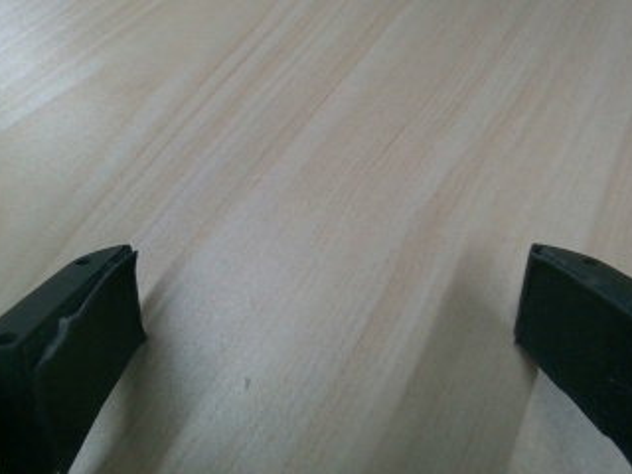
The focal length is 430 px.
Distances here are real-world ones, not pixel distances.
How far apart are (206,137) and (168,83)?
27 millimetres

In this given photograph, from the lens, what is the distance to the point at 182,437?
88mm

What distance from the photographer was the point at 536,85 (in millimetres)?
145

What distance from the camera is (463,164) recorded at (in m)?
0.13

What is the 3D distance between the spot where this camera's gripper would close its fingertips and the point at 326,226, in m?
0.01

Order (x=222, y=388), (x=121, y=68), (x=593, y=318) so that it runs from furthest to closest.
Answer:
(x=121, y=68) > (x=222, y=388) > (x=593, y=318)

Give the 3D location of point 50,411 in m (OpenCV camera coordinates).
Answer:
(-0.038, 0.025, 0.058)

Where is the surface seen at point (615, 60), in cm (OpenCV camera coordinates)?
(10.2, -6.1, 15.4)

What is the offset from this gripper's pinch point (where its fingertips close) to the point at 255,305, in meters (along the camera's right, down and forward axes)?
(-0.016, 0.009, -0.011)

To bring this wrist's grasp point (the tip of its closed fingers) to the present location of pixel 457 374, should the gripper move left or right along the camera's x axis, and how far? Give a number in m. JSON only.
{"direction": "right", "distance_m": 0.030}

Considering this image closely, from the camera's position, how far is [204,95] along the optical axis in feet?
0.44

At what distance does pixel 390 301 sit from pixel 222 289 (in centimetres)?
4.1

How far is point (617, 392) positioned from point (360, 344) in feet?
0.16

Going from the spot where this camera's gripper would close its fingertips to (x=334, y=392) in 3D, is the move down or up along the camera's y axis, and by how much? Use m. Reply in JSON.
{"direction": "down", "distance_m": 0.026}

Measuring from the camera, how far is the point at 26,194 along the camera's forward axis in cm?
11.3

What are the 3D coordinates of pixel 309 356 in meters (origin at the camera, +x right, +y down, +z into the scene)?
(-0.002, 0.027, 0.098)

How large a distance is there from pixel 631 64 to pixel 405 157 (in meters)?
0.09

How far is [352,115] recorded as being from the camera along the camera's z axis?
13.4 centimetres

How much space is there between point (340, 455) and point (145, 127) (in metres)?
0.10

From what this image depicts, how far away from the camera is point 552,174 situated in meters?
0.13

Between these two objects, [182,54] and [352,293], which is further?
[182,54]

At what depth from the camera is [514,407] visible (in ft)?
0.31

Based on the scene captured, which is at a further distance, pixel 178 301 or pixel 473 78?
pixel 473 78

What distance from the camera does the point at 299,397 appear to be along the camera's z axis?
0.09 m

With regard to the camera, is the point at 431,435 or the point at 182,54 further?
the point at 182,54

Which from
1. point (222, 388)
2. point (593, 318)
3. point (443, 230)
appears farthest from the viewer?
point (443, 230)

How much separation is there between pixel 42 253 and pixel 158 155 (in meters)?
0.04
